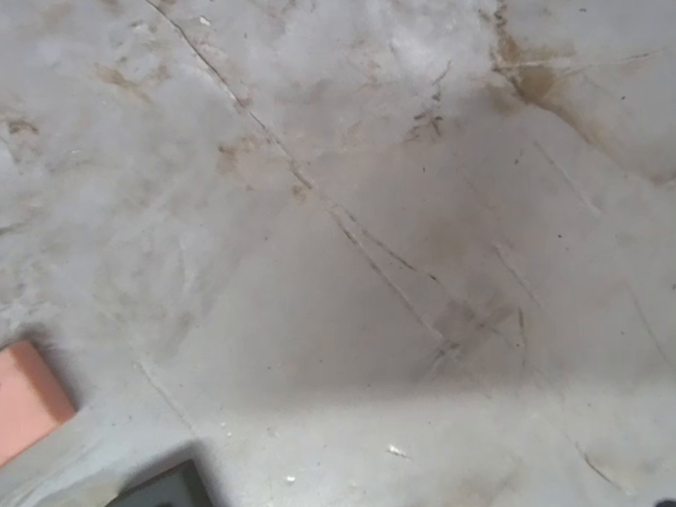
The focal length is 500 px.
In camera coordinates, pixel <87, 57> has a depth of 16.4 centimeters.
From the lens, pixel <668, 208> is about 15.1 centimeters away.
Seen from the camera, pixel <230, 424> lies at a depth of 16.1 centimeters.
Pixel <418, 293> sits 15.7 centimeters from the camera.
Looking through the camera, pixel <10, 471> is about 16.6 centimeters away.
